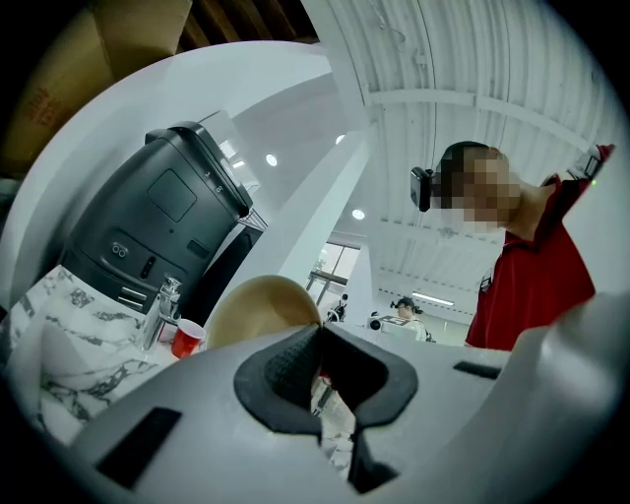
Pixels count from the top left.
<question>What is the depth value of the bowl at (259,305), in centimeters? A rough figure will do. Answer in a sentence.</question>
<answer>The distance between the lens and the bowl at (259,305) is 13cm.</answer>
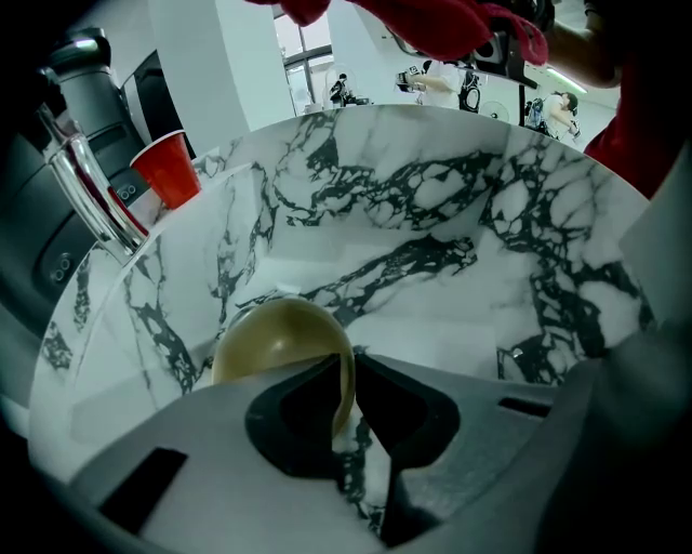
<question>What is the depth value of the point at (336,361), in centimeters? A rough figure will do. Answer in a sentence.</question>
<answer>The distance between the lens and the point at (336,361) is 10cm.</answer>
